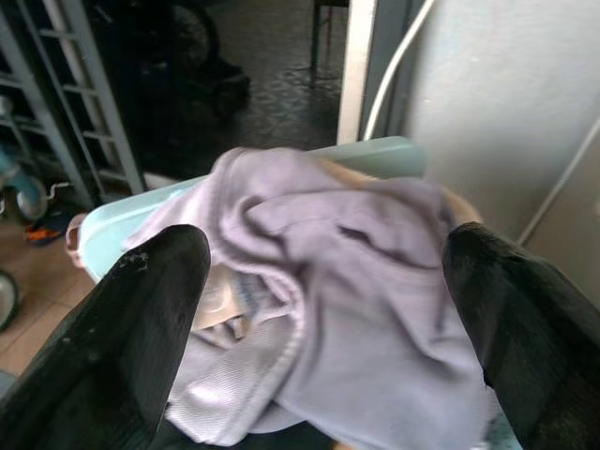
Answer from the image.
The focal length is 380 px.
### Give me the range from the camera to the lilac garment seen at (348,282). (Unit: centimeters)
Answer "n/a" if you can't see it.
About 22.7 cm.

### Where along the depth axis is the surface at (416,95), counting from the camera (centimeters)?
About 75.8 cm.

